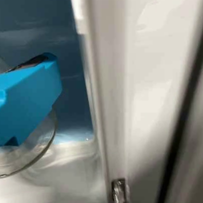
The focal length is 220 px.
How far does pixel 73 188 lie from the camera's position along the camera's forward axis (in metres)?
0.214

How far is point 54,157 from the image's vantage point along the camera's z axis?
0.243 m

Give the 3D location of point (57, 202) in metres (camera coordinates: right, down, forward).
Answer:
(-0.041, 0.094, 0.206)

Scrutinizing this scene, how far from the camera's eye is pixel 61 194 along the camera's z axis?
212 mm

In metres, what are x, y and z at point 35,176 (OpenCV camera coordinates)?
(-0.067, 0.078, 0.229)

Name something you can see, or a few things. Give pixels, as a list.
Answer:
- flask (21,159)
- blue chamber (16,14)

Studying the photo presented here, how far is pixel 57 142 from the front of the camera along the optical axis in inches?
10.11

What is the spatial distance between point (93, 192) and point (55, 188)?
0.039 meters

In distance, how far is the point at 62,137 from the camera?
0.857ft

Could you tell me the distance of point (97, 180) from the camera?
8.53 inches

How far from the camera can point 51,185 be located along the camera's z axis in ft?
0.721

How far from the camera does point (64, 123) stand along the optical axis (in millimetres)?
275
